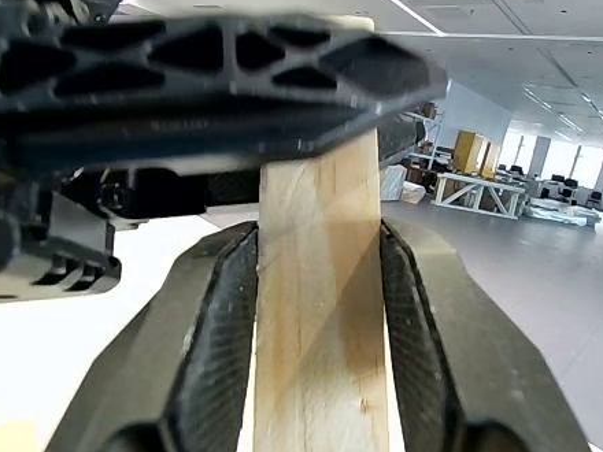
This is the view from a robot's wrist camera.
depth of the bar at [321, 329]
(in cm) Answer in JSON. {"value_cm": 9.6}
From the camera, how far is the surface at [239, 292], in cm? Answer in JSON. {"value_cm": 8.6}
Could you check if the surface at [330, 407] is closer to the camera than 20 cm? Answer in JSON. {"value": true}
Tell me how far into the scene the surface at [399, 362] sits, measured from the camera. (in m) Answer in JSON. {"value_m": 0.084}
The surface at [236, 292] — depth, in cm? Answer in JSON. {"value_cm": 8.5}
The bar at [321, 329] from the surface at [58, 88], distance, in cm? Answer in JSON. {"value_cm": 7.1}
